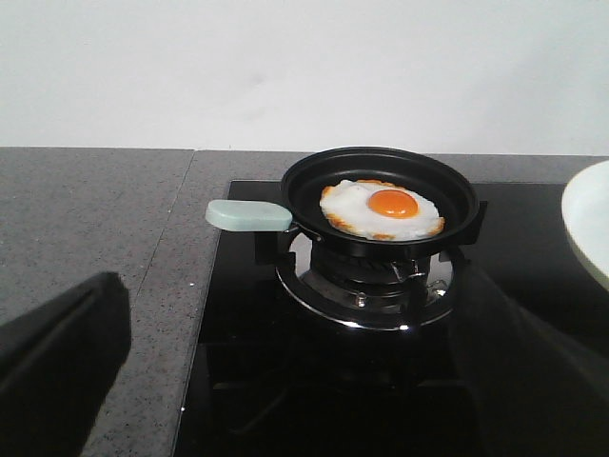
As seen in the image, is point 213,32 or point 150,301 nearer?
point 150,301

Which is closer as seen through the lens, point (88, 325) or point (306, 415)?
point (88, 325)

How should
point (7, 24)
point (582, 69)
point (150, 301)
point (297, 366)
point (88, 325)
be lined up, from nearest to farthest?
1. point (88, 325)
2. point (297, 366)
3. point (150, 301)
4. point (7, 24)
5. point (582, 69)

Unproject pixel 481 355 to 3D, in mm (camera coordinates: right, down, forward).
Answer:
(34, 29, 92)

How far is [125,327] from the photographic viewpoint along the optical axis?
94 mm

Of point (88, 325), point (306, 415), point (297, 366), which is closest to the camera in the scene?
point (88, 325)

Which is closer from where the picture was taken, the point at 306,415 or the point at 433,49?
the point at 306,415

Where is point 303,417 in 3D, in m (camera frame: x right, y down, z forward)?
(-0.001, 0.137, 0.305)

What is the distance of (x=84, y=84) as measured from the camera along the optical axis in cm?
62.0

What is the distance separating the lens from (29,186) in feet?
1.857

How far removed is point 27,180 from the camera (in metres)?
0.577

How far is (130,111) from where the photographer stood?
643 mm

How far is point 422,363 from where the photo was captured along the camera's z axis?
1.139ft

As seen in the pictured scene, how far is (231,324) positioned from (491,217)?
1.067 feet

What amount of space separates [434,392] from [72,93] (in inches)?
22.52

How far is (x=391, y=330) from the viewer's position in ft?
1.221

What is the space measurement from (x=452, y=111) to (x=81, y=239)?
499 mm

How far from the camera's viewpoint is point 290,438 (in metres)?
0.293

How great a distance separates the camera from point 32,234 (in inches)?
18.87

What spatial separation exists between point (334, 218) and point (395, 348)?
11.2cm

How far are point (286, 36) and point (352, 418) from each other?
46.4 centimetres

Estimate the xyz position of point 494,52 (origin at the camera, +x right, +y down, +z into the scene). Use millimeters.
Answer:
(248, -203, 618)

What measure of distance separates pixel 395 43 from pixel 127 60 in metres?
0.346
